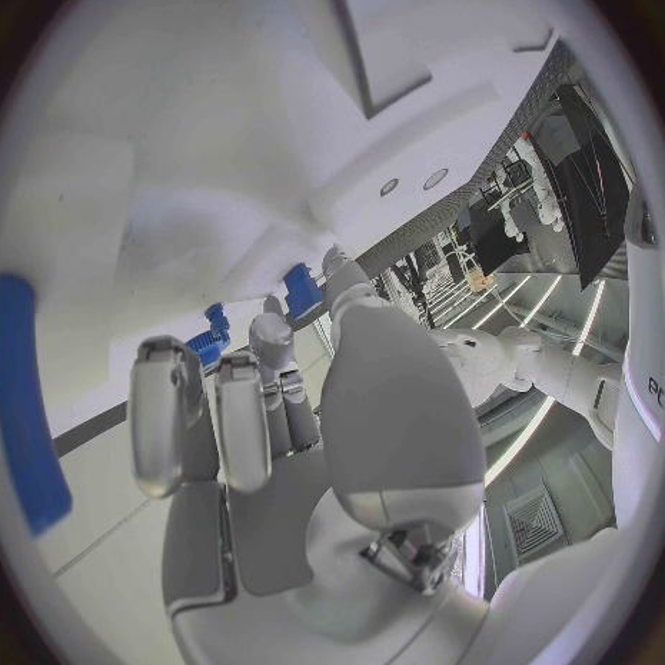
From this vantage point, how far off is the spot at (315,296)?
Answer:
About 14.0 centimeters.
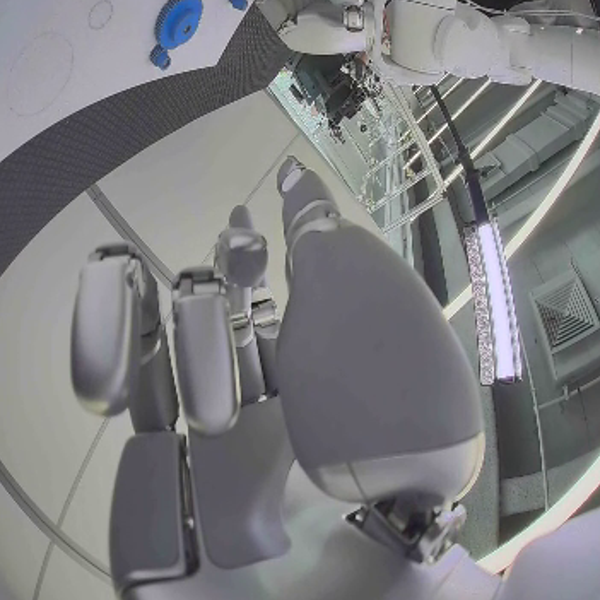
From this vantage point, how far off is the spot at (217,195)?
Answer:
About 99.2 centimeters.
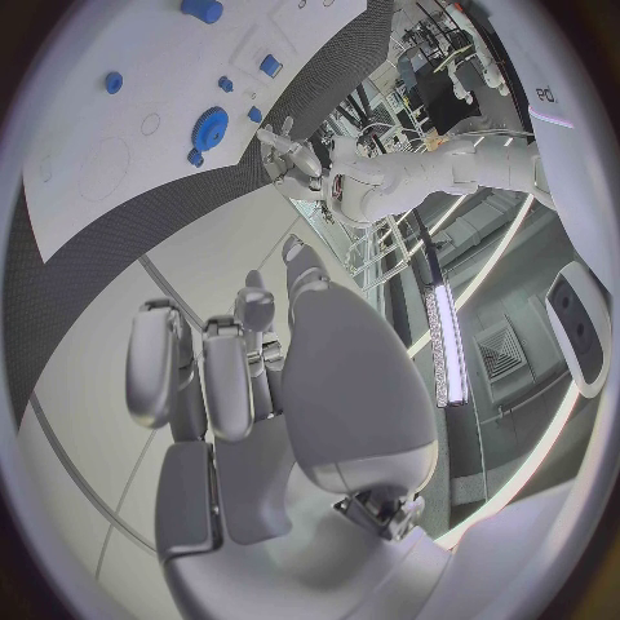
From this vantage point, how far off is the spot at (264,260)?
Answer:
About 119.1 centimeters.
